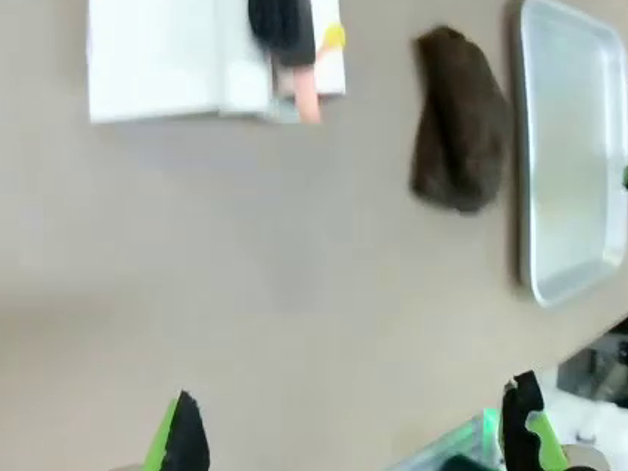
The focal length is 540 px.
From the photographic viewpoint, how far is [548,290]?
0.604 metres

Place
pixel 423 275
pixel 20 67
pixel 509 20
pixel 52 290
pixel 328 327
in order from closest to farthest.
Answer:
pixel 20 67
pixel 52 290
pixel 328 327
pixel 423 275
pixel 509 20

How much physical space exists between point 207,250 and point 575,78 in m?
0.557

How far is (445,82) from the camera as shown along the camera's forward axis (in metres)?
0.453

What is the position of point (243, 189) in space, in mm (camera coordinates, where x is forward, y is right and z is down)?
(370, -49, -32)

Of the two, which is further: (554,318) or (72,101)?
(554,318)

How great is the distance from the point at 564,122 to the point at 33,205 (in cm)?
61.0

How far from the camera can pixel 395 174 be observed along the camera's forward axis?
1.495 feet

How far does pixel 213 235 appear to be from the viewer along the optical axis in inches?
14.16

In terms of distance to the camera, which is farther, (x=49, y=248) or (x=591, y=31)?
(x=591, y=31)

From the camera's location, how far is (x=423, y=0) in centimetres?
46.2

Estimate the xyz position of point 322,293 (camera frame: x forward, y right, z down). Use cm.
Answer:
(42.1, 0.6, 4.5)

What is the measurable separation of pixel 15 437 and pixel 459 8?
0.527m

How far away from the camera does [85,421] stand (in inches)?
12.36

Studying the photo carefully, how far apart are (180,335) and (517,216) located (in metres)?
0.402

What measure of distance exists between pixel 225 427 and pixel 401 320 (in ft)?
0.612

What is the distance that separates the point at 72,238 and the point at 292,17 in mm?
192

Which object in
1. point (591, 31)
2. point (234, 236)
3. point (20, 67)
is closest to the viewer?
point (20, 67)

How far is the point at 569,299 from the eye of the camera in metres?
0.680

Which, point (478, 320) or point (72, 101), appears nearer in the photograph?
point (72, 101)

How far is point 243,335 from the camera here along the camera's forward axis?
1.250 feet

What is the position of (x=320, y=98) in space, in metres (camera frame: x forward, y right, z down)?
(0.402, 0.005, -0.104)

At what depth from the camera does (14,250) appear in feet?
0.923
